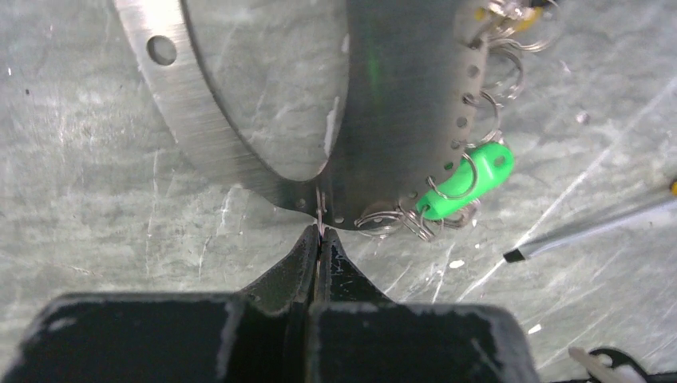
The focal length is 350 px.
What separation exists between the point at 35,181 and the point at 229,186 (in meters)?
0.07

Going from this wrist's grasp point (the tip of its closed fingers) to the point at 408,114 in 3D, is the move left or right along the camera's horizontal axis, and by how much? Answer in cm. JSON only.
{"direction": "right", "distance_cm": 3.4}

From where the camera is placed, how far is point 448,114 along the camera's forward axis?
0.455 ft

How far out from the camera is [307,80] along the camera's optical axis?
0.13 metres

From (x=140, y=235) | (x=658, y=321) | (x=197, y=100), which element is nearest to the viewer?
(x=197, y=100)

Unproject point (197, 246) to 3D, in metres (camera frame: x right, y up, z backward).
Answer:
(-0.064, -0.024, -0.157)

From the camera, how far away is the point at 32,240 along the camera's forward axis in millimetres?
141

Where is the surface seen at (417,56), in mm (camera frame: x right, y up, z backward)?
(30, 51, -126)

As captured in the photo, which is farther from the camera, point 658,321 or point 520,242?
point 658,321

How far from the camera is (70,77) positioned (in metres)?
0.11

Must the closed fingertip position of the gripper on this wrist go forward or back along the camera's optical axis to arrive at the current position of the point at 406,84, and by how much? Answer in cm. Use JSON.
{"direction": "back", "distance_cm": 1.8}

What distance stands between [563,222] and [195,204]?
0.19 metres

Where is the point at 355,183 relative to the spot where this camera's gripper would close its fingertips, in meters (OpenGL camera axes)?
(0.014, 0.022, -0.002)

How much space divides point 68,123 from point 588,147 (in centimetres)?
22.3

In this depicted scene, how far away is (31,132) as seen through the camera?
12.0cm

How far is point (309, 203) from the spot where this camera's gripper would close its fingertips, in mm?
16

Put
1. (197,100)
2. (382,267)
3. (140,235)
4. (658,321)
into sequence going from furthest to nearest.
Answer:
(658,321) > (382,267) > (140,235) > (197,100)

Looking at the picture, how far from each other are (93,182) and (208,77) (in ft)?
0.21

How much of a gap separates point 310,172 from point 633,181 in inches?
6.93

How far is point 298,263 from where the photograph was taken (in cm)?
9.9

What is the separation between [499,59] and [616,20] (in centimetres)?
5.0

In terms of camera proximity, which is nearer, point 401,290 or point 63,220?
point 63,220

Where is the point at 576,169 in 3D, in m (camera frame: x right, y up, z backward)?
(0.121, 0.012, -0.173)

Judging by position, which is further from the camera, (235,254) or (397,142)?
(235,254)

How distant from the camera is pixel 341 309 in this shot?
3.3 cm

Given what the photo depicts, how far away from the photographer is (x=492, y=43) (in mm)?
130

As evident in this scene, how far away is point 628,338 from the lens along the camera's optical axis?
27.7 cm
